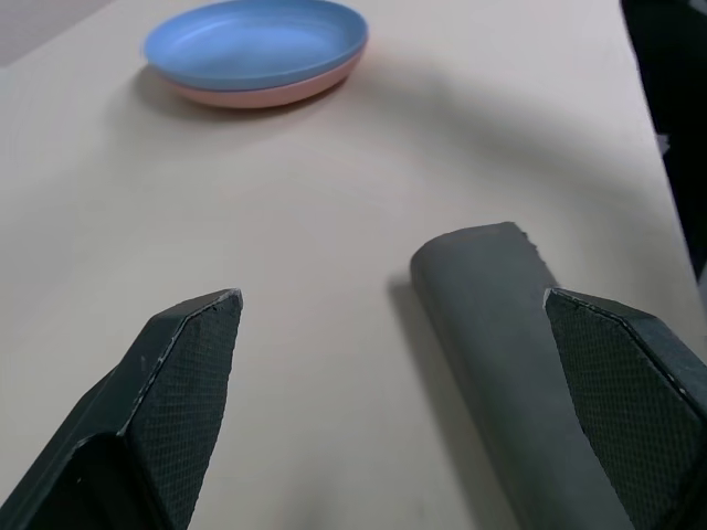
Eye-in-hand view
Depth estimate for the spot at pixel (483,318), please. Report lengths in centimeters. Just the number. 18
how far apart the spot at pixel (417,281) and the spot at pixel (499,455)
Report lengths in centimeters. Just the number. 9
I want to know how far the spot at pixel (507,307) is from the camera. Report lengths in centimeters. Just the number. 19
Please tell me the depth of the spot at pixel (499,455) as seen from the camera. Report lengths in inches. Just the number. 6
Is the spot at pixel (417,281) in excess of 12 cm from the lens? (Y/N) Y.
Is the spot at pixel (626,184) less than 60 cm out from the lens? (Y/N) Y.
